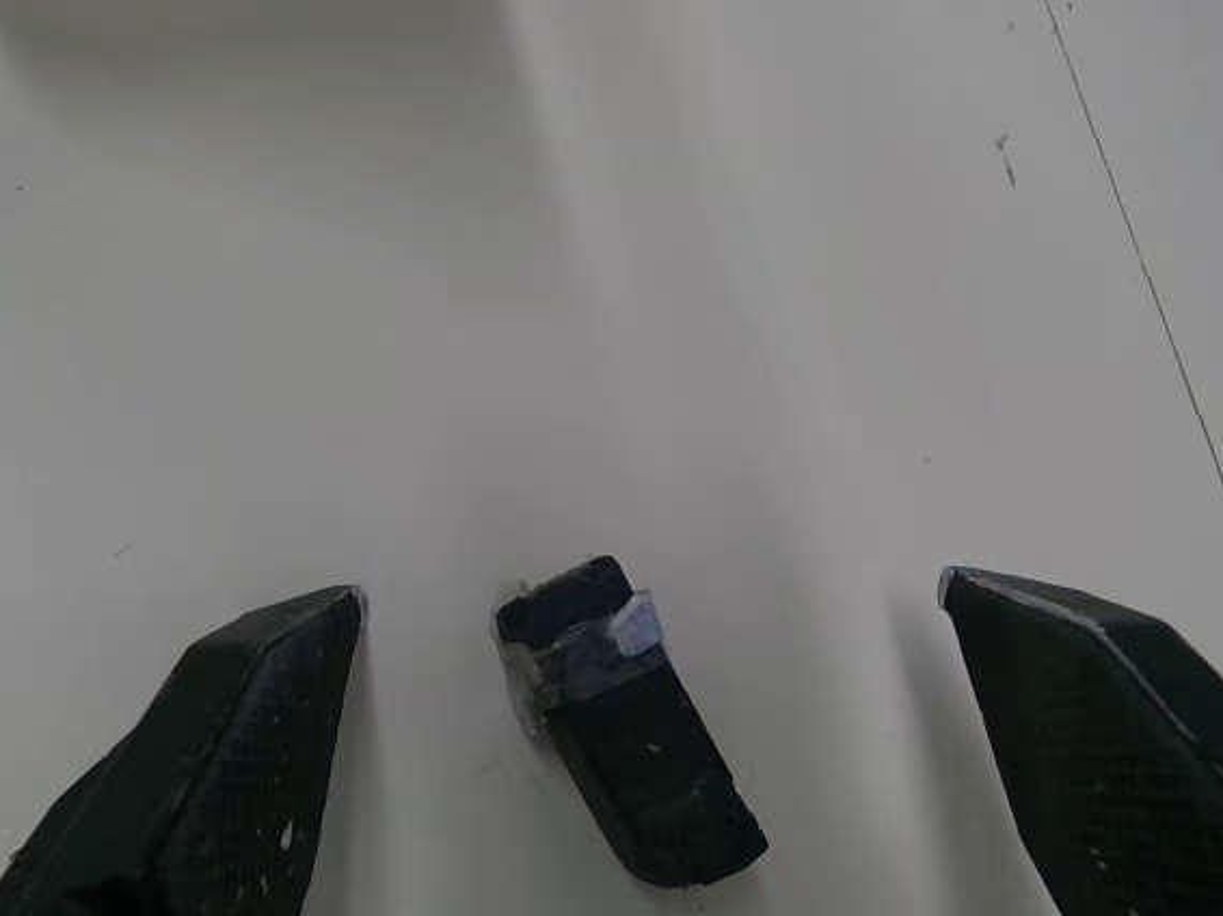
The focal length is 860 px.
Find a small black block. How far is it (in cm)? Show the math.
Position in the image: (627, 735)
Edge pixels: (548, 581), (693, 885)
Apparent span = √((693 − 548)² + (885 − 581)²) = 337 px
Physical span ≈ 3.9 cm
Distance = focal length × physical span / apparent span = 860 × 3.9 / 337 = 10.0 cm
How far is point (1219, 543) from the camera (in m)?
0.145
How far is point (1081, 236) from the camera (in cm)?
15.6
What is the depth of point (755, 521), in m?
0.123
